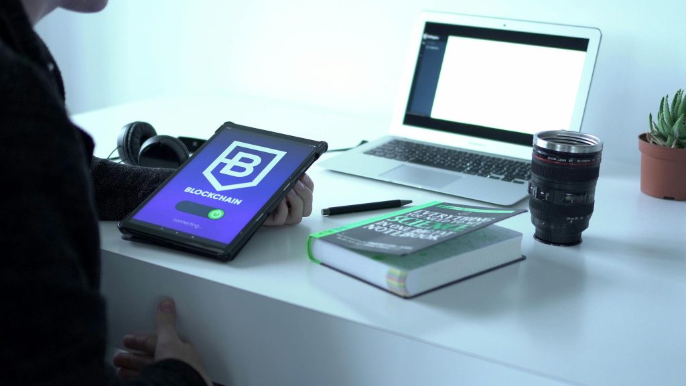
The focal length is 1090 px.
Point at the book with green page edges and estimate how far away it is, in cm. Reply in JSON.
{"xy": [419, 246], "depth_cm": 103.5}
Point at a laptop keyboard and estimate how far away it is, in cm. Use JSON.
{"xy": [455, 160], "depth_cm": 144.5}
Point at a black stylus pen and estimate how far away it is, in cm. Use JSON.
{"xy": [364, 207], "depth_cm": 124.8}
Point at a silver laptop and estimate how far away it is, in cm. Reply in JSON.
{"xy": [479, 104], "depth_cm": 150.3}
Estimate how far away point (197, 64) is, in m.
1.93
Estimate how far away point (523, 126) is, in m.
1.46
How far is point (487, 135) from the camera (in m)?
1.49
